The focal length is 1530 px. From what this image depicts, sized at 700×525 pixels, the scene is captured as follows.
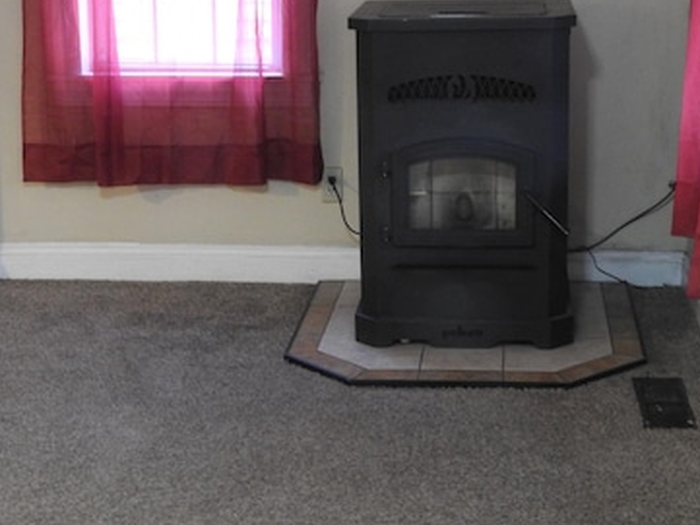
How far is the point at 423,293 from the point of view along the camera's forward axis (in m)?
3.92

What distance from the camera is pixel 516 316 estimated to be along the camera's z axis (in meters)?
3.90

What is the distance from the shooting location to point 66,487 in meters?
3.11

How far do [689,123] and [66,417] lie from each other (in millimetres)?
1542

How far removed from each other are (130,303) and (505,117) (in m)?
1.25

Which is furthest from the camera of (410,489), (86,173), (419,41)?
(86,173)

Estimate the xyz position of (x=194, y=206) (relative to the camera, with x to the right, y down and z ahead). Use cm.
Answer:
(-47, -17, 457)

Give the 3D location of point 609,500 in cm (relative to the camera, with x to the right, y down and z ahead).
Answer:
(51, 47, 301)

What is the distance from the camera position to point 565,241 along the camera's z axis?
3862 mm

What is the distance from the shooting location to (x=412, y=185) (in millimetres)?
3873

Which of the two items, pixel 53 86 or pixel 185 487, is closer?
pixel 185 487

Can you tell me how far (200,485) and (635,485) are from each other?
0.88 m

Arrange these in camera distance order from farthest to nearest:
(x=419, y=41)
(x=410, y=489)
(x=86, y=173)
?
1. (x=86, y=173)
2. (x=419, y=41)
3. (x=410, y=489)

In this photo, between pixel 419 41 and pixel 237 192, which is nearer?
pixel 419 41

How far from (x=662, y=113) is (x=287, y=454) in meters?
1.72

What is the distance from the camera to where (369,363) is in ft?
12.5

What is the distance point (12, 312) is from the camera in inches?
169

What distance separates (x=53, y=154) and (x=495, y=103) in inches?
55.8

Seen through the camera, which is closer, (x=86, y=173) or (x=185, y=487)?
(x=185, y=487)

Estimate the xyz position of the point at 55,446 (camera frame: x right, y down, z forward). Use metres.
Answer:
(-0.64, 0.40, 3.32)

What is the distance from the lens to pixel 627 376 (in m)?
3.72

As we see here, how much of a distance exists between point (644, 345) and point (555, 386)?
0.40 metres

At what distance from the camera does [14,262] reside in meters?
4.63
